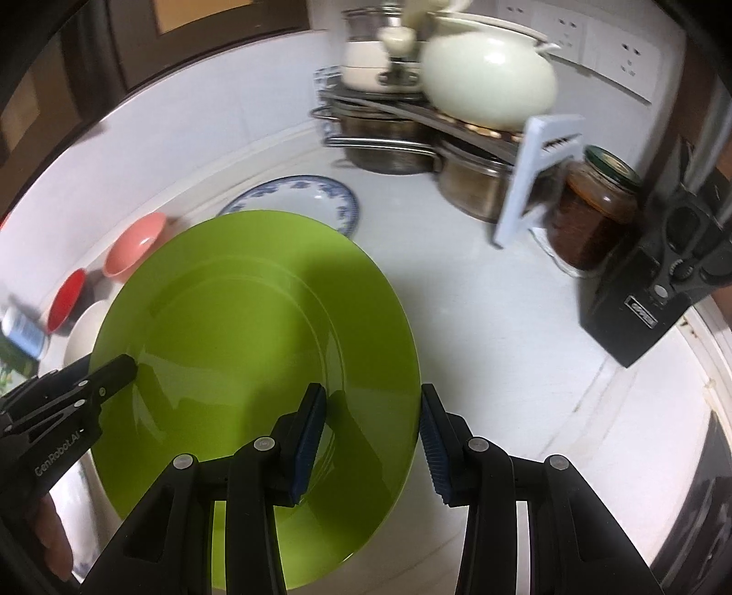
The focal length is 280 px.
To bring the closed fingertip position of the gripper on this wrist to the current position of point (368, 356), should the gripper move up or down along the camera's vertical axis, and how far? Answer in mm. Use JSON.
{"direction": "up", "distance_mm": 19}

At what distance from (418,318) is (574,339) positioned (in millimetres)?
167

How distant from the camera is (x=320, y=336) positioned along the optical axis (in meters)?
0.13

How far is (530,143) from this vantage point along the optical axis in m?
0.17

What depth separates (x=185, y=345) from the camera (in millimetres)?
140

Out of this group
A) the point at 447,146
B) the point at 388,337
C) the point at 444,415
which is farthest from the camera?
the point at 447,146

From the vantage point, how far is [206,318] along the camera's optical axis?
14.5cm

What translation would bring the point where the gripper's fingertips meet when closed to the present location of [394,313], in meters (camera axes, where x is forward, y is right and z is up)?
(-0.008, 0.009, 0.037)

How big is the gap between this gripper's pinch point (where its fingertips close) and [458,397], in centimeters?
11.3

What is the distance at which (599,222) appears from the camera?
214mm

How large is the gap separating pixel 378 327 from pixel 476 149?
25.3 centimetres

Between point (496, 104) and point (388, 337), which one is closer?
point (388, 337)

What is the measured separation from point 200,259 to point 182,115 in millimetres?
339

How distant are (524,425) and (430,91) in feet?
1.08

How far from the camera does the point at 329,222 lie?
0.33 m

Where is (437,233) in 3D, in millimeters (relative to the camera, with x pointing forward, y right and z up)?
(316, 79, 94)

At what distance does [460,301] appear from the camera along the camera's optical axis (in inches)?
10.33

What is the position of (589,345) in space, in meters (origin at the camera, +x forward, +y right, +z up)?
(0.227, 0.226, -0.033)

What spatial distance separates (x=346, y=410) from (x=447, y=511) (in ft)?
0.45

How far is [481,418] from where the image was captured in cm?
20.2

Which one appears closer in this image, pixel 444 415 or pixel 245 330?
pixel 444 415

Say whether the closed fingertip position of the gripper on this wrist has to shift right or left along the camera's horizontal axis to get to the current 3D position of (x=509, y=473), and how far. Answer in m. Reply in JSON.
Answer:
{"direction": "right", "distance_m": 0.036}

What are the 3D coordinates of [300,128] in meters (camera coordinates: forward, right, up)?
(0.416, -0.126, 0.333)

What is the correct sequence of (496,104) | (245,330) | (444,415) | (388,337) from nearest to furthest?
(444,415)
(388,337)
(245,330)
(496,104)

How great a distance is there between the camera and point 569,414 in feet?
0.63

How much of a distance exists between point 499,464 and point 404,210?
326 mm

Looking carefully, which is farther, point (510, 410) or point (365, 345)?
point (510, 410)
